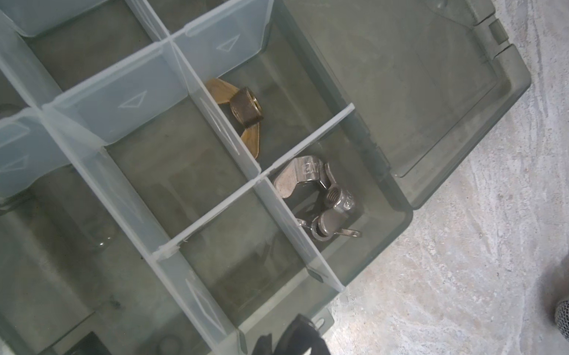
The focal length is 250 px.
Subtracting the depth of the spot at pixel (182, 126) from that of the spot at pixel (473, 127) gives 6.0 cm.
Subtracting the depth of the spot at pixel (353, 337) from that of the spot at pixel (485, 260) gives 3.8 cm.
Subtracting the depth of the spot at pixel (314, 168) from that of the spot at pixel (495, 351) gives 3.5 cm.
The distance from the camera to the spot at pixel (135, 13) comes out to 17.3 cm.
